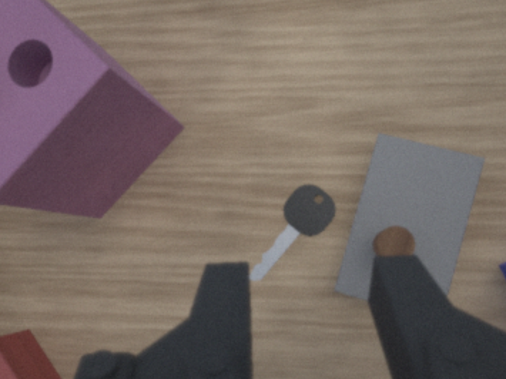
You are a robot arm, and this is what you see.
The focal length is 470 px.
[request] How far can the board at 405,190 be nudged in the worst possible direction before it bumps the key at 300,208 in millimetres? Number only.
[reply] 9
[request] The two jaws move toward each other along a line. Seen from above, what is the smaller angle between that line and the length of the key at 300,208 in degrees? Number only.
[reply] 47
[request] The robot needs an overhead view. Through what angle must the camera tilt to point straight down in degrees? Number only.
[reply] 13
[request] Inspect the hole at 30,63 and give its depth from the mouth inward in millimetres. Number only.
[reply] 17
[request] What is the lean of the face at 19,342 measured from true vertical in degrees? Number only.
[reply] 0
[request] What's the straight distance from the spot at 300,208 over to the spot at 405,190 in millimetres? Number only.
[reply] 48
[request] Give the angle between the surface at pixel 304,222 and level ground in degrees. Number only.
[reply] 0
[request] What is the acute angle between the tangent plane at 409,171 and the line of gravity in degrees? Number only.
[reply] 90
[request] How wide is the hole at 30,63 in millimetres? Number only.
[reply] 18
